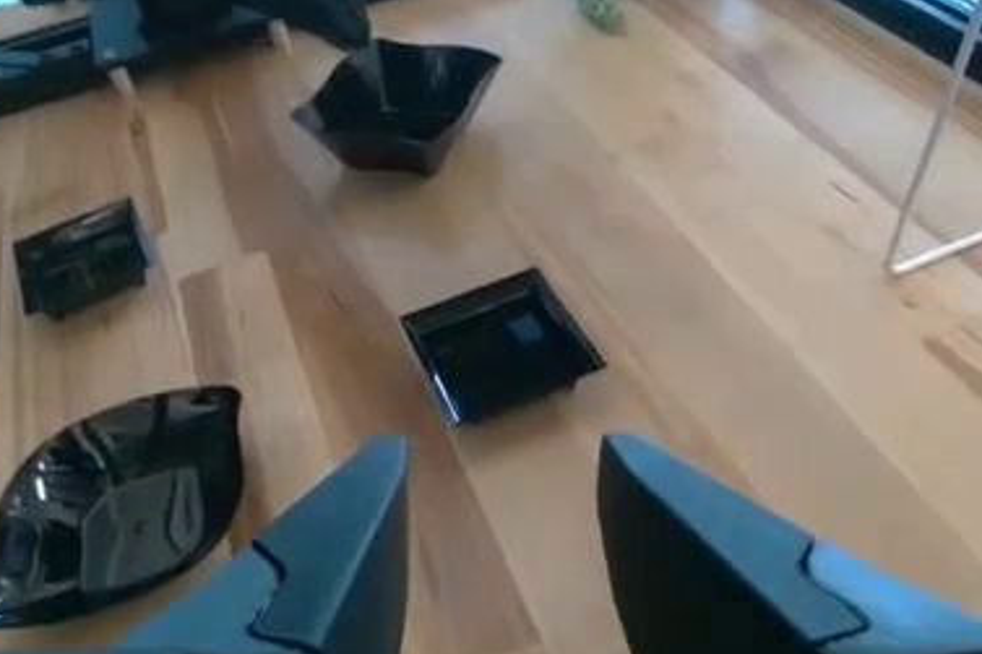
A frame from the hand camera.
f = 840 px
Input: If the small glossy black wavy-edged dish at 121,498 were pushed directly away from the centre of the photo, which way would it move in the image, left or right? Return JSON.
Output: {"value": "left"}
Input: Which side edge, left or right, would the small glossy black wavy-edged dish at 121,498 leave the frame through if it took the longest horizontal path out? Return JSON.
Output: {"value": "right"}
